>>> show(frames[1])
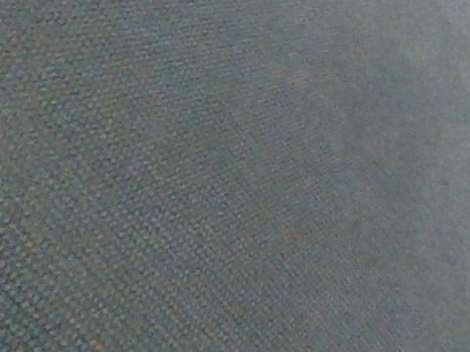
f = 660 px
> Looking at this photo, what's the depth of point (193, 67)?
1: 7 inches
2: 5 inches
1: 7 inches
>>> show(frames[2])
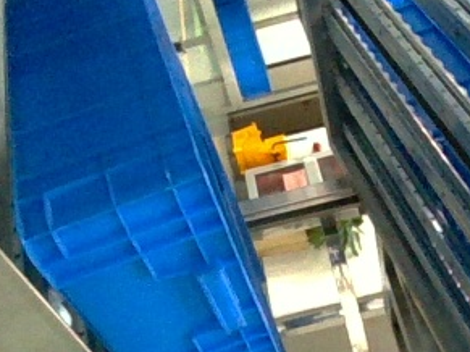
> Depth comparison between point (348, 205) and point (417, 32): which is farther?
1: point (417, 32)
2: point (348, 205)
2: point (348, 205)
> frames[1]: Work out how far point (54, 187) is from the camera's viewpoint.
5 inches.
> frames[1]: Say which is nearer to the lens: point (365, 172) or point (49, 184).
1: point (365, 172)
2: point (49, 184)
2: point (49, 184)
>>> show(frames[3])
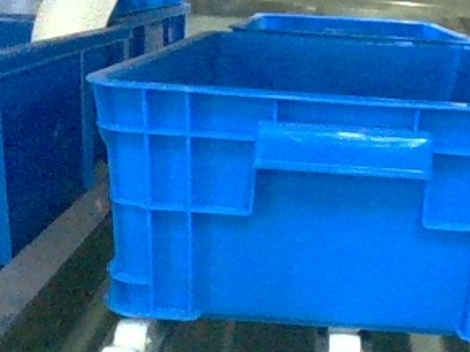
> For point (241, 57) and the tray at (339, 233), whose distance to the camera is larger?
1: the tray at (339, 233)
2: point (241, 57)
2: point (241, 57)
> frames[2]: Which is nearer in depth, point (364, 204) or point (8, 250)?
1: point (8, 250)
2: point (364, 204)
1: point (8, 250)
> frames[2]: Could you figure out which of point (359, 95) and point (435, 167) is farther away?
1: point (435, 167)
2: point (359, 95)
2: point (359, 95)
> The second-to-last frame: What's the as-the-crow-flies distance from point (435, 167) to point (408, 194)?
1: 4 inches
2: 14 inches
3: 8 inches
3: 8 inches
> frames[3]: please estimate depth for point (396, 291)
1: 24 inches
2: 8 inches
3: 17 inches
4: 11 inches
3: 17 inches
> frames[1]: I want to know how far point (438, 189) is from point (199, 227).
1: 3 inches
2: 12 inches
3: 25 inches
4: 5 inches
4: 5 inches
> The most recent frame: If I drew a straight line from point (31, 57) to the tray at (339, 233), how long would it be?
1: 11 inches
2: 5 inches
1: 11 inches
